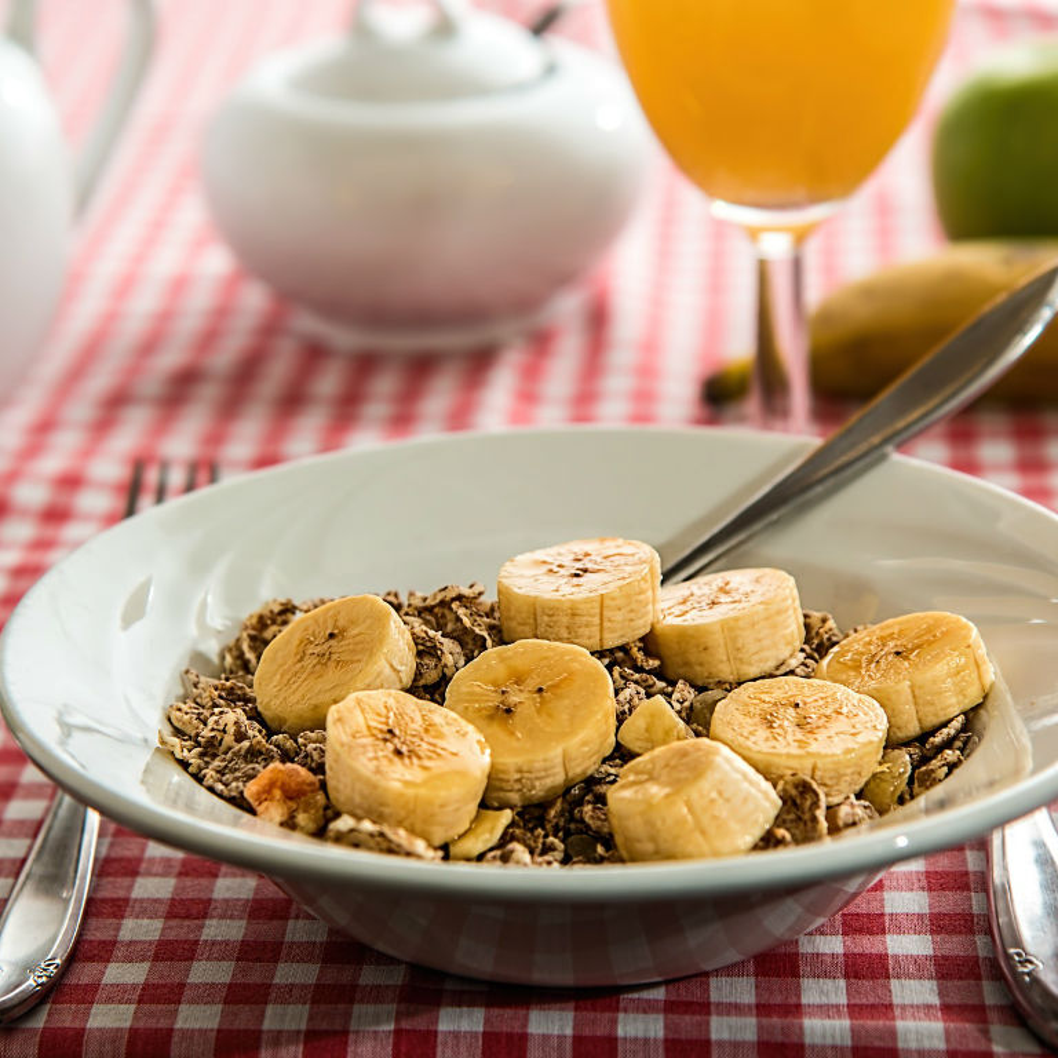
Prompt: How wide does the banana slice at <915, 668> measure in meters? Tell me briefly.
Response: Edge to edge, the banana slice at <915, 668> spans 0.034 m.

Prompt: Which is closer to the camera if you compare the banana slice at <915, 668> and the glass stem? Use a full sentence.
Response: Looking at the banana slice at <915, 668> and the glass stem, what sits nearer the lens is the banana slice.

